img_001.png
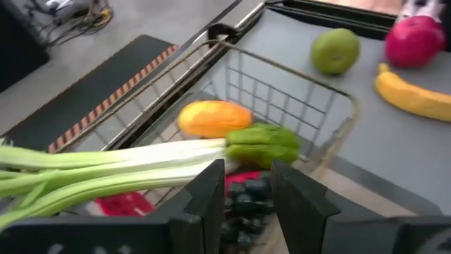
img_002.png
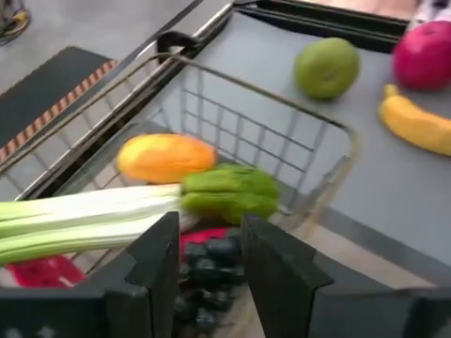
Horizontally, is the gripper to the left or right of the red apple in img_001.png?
left
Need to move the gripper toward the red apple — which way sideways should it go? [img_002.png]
right
